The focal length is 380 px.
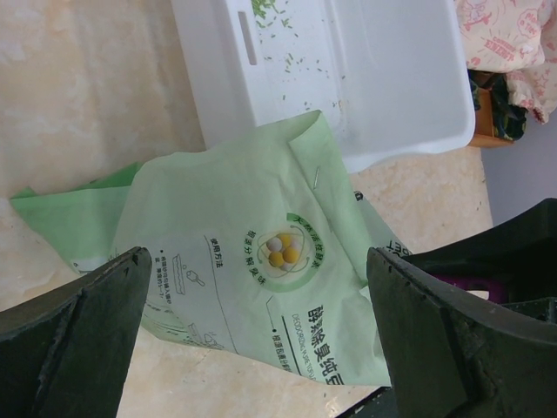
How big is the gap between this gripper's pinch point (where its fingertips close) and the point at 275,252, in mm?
66

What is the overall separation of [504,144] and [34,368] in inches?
33.11

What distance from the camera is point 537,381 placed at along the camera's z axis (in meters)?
0.061

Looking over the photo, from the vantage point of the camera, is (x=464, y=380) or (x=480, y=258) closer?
(x=464, y=380)

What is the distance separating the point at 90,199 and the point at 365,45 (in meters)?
0.413

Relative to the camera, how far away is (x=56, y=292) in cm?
9.5

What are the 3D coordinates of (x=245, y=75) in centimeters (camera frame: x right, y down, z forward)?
(-2.3, -9.2, 25.7)

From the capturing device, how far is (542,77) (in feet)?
2.310

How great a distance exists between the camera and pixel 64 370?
0.082m

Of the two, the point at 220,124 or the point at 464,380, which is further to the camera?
the point at 220,124

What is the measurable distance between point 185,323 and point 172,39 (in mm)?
295

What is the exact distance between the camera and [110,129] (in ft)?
1.113

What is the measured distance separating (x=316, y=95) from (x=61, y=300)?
457mm

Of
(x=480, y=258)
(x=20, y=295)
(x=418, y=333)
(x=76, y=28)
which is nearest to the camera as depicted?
(x=418, y=333)

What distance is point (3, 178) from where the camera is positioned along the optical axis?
11.23 inches

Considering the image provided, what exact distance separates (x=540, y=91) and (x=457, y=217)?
276mm

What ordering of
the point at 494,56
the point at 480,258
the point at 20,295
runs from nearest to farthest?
the point at 480,258 → the point at 20,295 → the point at 494,56

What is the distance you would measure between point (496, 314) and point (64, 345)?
0.097m

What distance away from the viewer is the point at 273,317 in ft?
0.738

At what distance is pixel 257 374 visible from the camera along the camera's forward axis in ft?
1.362

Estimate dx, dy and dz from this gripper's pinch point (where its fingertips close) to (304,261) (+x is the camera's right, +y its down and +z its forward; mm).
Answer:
(23, 11, 68)

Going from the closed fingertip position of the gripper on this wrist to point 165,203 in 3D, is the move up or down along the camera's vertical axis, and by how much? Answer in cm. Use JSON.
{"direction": "up", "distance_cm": 2.3}

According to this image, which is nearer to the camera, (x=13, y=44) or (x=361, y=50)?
(x=13, y=44)

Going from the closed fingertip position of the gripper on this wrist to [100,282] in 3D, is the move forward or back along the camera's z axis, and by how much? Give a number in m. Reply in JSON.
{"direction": "back", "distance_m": 0.047}

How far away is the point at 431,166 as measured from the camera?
0.658 meters

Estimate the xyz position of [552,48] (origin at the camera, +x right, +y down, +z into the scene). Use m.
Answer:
(0.494, -0.290, 0.701)

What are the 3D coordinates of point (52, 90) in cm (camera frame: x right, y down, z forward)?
(-19.6, -10.3, 31.2)
